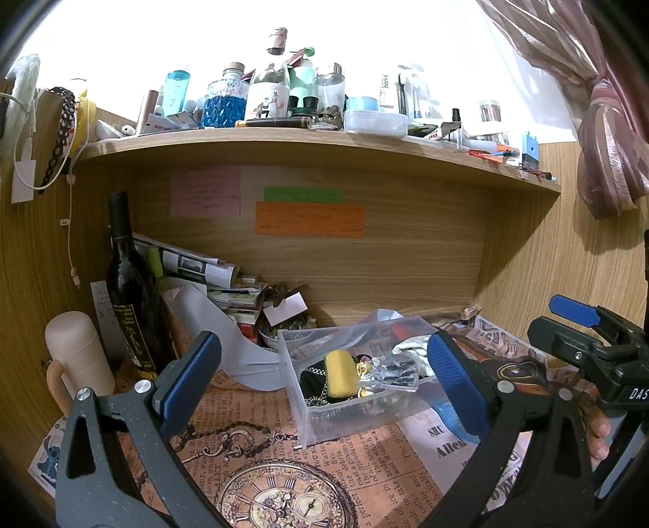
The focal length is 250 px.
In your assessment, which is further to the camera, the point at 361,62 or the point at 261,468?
the point at 361,62

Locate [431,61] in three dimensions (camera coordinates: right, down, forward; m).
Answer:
(0.255, -0.481, 0.408)

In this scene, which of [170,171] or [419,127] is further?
[170,171]

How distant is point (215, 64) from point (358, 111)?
1.288 ft

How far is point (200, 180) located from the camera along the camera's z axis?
0.409 meters

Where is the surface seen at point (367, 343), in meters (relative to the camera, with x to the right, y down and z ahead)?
(0.081, 0.154, 0.455)

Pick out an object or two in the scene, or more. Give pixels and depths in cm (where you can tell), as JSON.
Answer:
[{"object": "clear plastic bin", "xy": [325, 410]}, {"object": "yellow sponge", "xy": [340, 373], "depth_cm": 29.2}, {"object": "crinkled clear bag", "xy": [392, 372]}, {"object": "dark wine bottle", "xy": [130, 293], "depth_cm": 22.5}]

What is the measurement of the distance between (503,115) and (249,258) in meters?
0.644

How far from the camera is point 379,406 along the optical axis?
0.794ft

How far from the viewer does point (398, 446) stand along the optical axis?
22.7 cm

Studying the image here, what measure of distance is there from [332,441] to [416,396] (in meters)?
0.116

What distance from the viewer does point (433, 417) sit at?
0.883ft

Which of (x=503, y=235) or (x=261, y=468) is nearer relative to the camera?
(x=261, y=468)

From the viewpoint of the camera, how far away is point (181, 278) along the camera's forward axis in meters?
0.327

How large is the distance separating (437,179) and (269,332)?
437 millimetres

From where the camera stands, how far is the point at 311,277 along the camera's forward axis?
49.0cm

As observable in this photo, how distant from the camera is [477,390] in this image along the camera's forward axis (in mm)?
65

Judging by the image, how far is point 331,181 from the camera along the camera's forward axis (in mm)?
444
